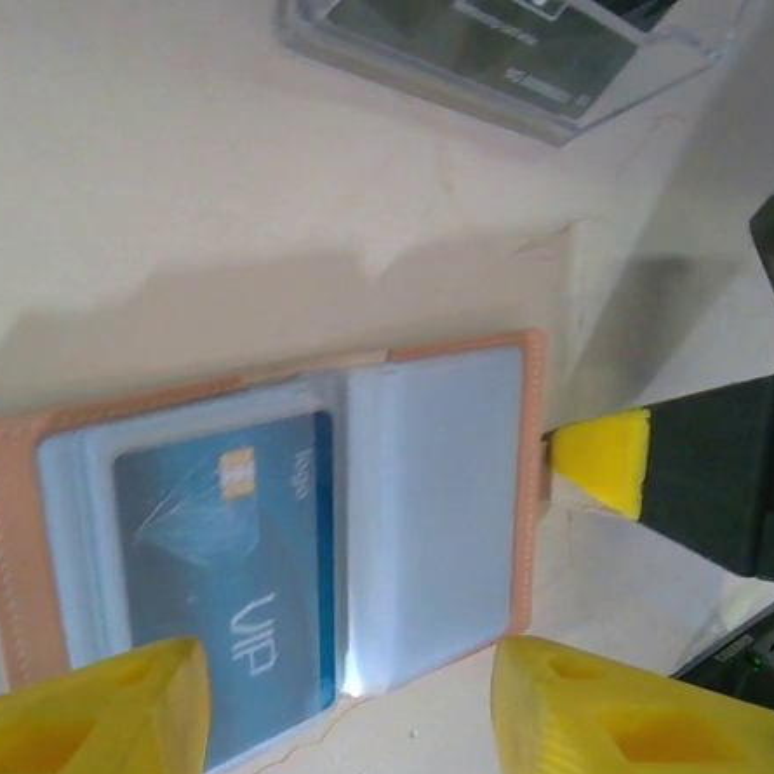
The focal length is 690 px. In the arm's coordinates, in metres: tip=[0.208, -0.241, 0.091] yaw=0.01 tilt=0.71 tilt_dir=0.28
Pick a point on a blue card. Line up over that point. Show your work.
Blue card: at (230, 559)
Going straight down, the gripper lands at: (151, 524)
Error right in the picture ≈ 0.017 m
Error up in the picture ≈ -0.012 m
Picture right, in the arm's axes = (cos(yaw), sin(yaw)) = (cos(0.01), sin(0.01)) = (1.000, 0.010)
Picture up, in the arm's axes = (-sin(yaw), cos(yaw)) = (-0.010, 1.000)
Move = error right × picture right + error up × picture up = 0.017 × (1.000, 0.010) + (-0.012) × (-0.010, 1.000) = (0.017, -0.012) m
Goal = tip + move = (0.208, -0.241) + (0.017, -0.012) = (0.225, -0.253) m
Distance to move = √(0.017² + (-0.012)²) = 0.021 m
Lined up already (within 0.02 m)? 0.021 ≥ 0.02, so no
